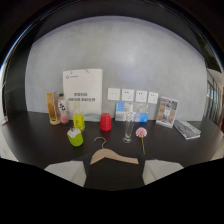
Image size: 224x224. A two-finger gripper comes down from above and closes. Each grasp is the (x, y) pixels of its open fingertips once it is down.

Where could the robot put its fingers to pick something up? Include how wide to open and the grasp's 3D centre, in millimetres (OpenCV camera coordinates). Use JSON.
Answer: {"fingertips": [[134, 132], [147, 134]], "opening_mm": 76, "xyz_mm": [166, 119, 471]}

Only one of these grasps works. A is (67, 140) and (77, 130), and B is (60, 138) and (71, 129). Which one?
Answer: A

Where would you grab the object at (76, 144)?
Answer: [[65, 136], [83, 133]]

